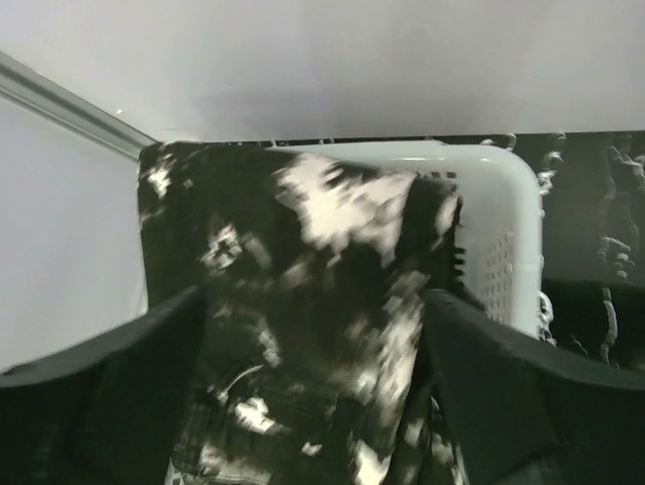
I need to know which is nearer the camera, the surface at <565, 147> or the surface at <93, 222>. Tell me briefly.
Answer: The nearer one is the surface at <565, 147>.
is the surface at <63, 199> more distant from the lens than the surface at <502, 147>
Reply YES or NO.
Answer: YES.
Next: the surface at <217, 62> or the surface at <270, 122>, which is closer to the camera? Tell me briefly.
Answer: The surface at <217, 62> is closest.
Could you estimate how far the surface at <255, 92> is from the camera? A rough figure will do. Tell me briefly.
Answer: Looks like 35 cm.
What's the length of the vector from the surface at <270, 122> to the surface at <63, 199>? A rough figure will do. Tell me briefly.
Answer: Estimated: 25 cm.
